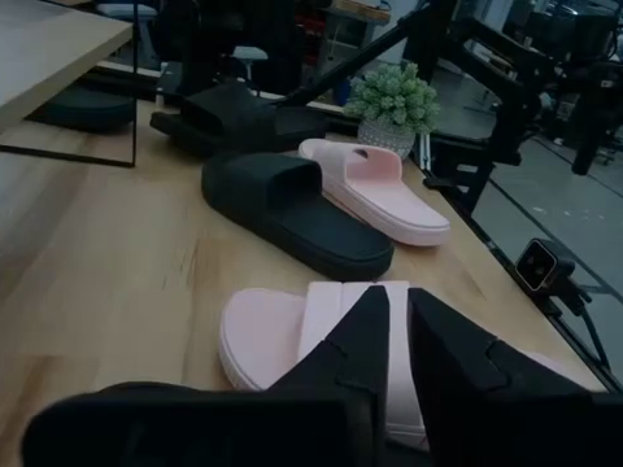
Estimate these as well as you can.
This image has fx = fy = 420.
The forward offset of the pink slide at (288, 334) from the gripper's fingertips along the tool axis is 14.6 cm.
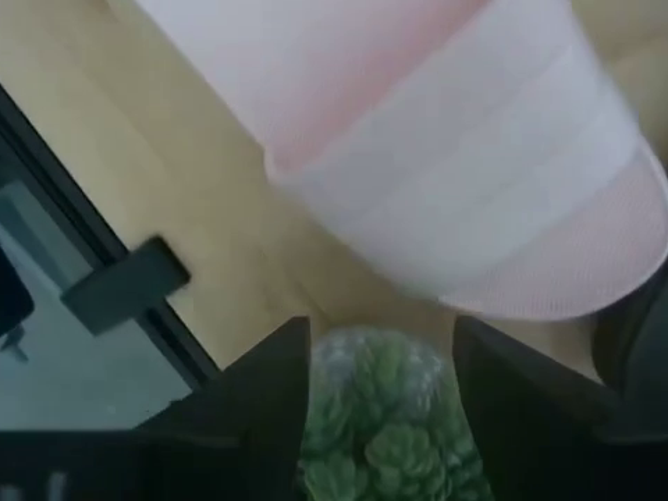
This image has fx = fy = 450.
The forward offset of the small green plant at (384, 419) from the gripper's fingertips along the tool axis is 2.7 cm.
